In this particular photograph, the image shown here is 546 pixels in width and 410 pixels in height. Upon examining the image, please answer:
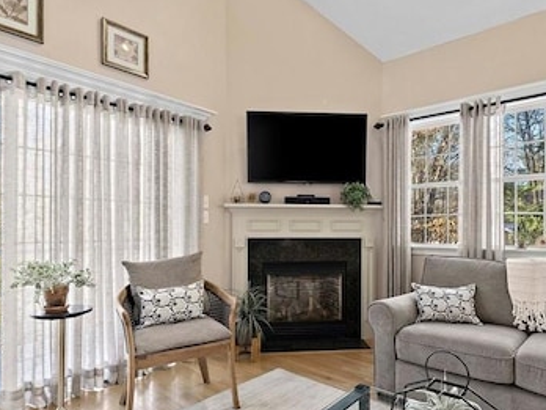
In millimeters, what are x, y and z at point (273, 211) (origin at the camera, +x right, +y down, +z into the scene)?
(39, 76, 3934)

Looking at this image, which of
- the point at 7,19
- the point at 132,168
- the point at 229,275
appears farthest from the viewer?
the point at 229,275

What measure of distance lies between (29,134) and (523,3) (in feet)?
13.0

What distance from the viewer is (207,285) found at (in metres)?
3.04

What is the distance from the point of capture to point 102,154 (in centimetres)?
317

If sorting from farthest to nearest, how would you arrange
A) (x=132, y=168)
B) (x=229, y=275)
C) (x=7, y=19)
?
(x=229, y=275) > (x=132, y=168) > (x=7, y=19)

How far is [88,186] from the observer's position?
10.1ft

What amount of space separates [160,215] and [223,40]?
1.92 m

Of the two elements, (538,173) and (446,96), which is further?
(446,96)

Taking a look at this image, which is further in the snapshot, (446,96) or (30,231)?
(446,96)

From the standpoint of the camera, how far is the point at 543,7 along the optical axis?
316cm

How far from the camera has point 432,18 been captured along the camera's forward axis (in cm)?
364

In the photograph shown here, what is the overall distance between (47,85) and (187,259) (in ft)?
4.94

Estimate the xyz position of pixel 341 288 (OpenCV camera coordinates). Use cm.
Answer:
(73, 87, 396)

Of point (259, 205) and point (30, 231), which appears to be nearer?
point (30, 231)

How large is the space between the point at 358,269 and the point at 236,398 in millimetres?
1888

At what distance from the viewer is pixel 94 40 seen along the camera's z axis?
10.4 feet

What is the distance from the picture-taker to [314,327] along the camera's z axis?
12.8 ft

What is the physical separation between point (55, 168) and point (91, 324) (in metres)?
1.14

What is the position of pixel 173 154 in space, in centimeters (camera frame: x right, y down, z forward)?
(-84, -43, 361)

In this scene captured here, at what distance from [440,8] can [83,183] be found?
11.0 ft

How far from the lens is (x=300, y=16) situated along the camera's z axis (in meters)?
4.27

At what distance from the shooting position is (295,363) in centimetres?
337
